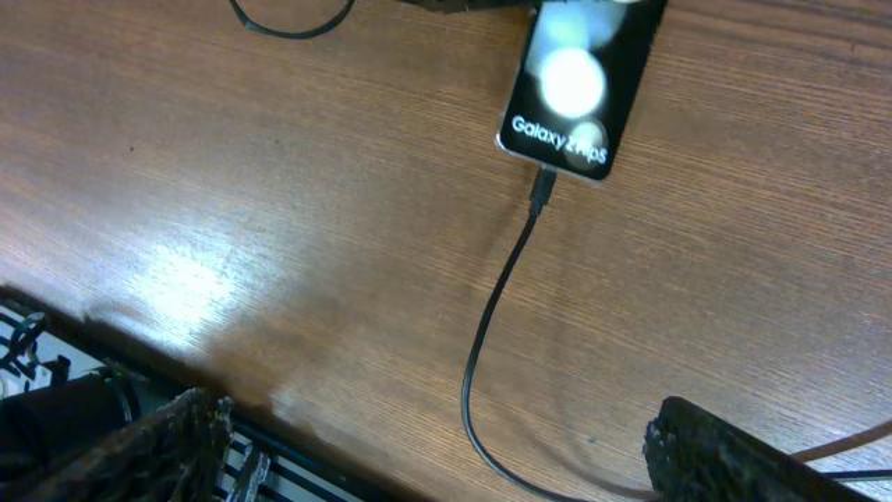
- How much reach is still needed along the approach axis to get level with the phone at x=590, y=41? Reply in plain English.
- Around 19.1 cm to go.
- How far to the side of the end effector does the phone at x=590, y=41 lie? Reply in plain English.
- It's 7.7 cm right.
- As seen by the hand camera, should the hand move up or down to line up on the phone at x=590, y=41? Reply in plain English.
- Should be up.
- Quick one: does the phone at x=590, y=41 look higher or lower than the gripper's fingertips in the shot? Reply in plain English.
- The phone at x=590, y=41 is higher in the shot.
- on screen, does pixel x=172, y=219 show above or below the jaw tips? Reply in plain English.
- Pixel x=172, y=219 appears above the jaw tips in the image.
